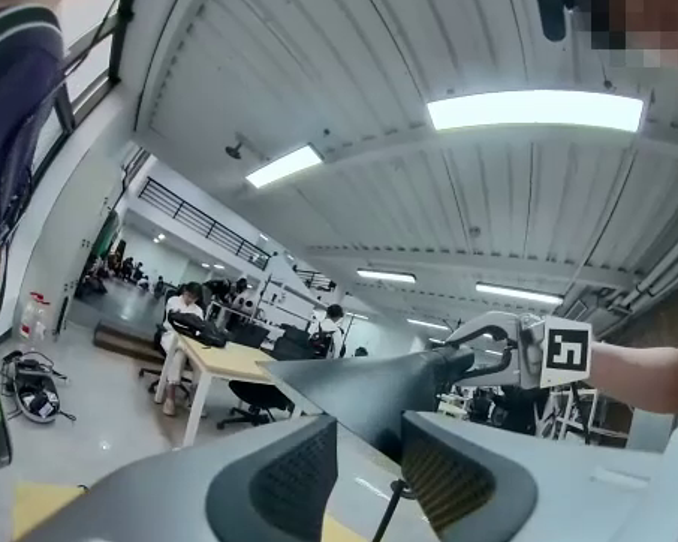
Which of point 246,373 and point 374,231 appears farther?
point 374,231

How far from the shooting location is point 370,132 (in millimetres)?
1869

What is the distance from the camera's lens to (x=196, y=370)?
6.347ft

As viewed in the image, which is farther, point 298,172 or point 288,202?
point 288,202

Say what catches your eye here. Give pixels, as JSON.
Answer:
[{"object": "desk lamp", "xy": [359, 391]}]

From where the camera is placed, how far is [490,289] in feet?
9.102

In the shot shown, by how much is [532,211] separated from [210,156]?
13.112ft

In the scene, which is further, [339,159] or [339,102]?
[339,159]

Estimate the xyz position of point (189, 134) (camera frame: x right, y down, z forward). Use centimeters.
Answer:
(-198.3, -183.9, 257.4)

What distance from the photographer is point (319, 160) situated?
75.17 inches

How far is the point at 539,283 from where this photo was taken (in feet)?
8.660

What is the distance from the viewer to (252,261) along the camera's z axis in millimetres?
5723

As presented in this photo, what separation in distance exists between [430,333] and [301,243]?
11.025ft

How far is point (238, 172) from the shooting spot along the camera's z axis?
3.117 metres

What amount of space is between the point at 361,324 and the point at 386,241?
2364 millimetres

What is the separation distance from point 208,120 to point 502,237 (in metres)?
3.682

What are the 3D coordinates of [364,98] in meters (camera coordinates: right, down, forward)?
(0.166, -1.364, 1.582)

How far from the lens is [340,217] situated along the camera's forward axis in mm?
3448
